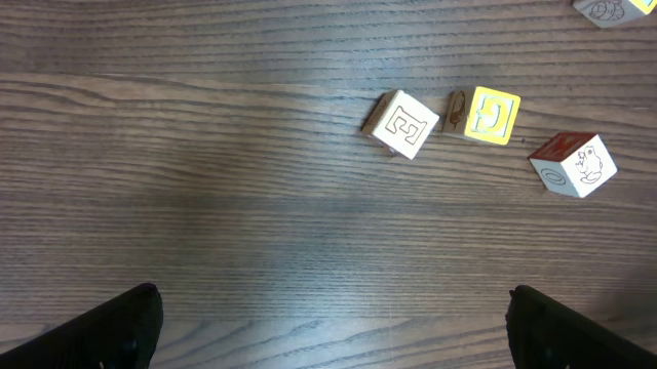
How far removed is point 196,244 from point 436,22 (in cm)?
21.5

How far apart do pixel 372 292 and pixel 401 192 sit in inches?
3.04

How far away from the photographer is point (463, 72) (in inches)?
8.71

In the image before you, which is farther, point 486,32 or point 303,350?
point 303,350

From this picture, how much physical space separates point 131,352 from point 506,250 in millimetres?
248

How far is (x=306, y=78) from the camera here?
0.694 feet

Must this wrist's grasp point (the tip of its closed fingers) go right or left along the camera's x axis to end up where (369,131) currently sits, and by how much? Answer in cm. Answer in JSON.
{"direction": "right", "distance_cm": 2.5}

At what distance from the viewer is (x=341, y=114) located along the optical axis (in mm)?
218

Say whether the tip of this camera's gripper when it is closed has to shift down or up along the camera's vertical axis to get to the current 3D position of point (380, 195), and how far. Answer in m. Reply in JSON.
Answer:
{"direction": "up", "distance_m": 0.027}

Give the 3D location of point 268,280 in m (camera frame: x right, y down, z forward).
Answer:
(-0.043, 0.067, 0.234)

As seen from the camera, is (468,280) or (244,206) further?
(468,280)

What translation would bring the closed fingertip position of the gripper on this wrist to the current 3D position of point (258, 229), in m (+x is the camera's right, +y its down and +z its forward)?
(-0.047, -0.004, 0.131)

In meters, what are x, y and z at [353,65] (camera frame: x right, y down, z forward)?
(0.015, -0.077, 0.213)

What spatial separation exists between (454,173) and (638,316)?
208mm

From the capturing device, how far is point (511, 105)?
0.648 ft

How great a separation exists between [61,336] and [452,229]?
226 mm

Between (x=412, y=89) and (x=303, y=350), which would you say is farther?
(x=303, y=350)

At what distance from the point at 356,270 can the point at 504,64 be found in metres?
0.174

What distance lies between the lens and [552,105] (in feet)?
0.762

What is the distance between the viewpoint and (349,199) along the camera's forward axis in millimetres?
229

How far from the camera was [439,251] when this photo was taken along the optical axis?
0.244 meters

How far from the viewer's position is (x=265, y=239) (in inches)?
8.97

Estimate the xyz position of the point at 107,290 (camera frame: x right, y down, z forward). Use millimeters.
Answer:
(-150, 71, 223)

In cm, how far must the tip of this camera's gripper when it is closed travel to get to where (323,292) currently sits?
15.1

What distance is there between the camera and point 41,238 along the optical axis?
21.2 centimetres
